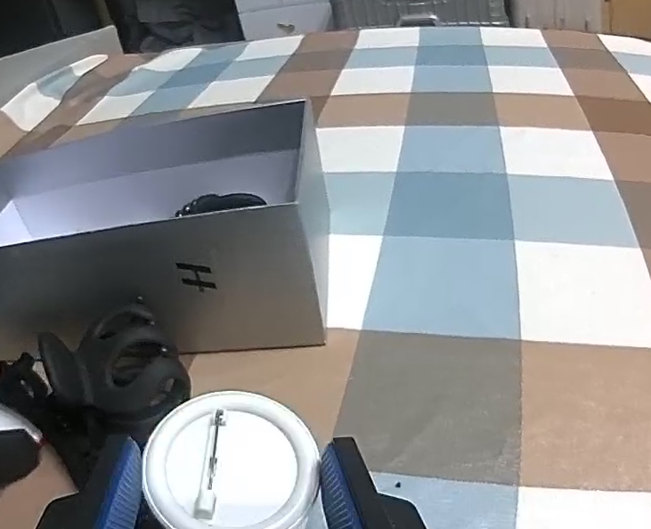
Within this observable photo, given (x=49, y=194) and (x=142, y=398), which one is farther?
(x=49, y=194)

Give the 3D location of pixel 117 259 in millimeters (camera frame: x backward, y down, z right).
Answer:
(-189, -2, -75)

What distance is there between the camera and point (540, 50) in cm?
46.3

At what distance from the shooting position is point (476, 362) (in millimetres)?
196

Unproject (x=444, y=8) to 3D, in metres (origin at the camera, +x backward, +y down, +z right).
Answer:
(-1.314, -0.669, 0.333)

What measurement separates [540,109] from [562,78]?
0.074 m

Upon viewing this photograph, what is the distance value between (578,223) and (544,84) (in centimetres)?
19.3

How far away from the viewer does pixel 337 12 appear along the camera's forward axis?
141.4 centimetres

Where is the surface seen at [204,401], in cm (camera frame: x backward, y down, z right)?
(-13.0, 3.4, -2.9)

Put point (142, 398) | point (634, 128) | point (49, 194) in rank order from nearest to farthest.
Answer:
1. point (142, 398)
2. point (49, 194)
3. point (634, 128)

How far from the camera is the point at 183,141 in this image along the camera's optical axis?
0.861 feet

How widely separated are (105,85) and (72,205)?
335mm

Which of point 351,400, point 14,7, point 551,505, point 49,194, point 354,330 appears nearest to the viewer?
point 551,505

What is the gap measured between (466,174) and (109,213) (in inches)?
7.90

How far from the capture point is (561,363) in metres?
0.190

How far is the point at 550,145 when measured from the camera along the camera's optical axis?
12.49 inches

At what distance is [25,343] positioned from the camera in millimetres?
219

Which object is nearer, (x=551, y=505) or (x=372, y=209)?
(x=551, y=505)

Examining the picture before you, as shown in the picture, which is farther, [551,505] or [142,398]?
[142,398]

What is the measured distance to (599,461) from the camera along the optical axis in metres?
0.155

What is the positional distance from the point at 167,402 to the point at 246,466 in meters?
0.065

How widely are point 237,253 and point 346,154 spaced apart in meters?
0.171

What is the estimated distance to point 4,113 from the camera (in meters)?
0.491
